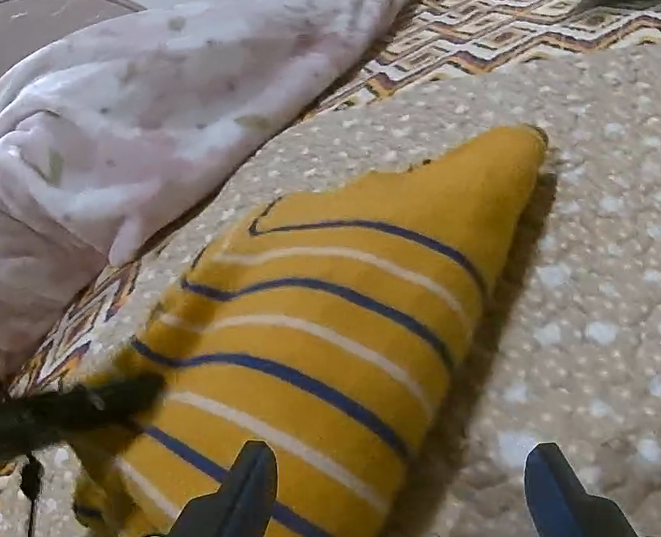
<question>Could you figure out which of the zigzag-patterned sheet @ [569, 25] and the garment @ [328, 330] is farther away?</question>
<answer>zigzag-patterned sheet</answer>
<question>Kindly provide the distance between the zigzag-patterned sheet @ [569, 25] and the garment @ [328, 330]. Report lengths in mm.</question>
<answer>553</answer>
<question>How much distance separates the camera from point [385, 396] (mm)?</question>
<answer>173</answer>
<question>So is the pink crumpled blanket @ [151, 113] further from the camera than 1000 mm, would you say? Answer yes or no.</question>
<answer>No</answer>
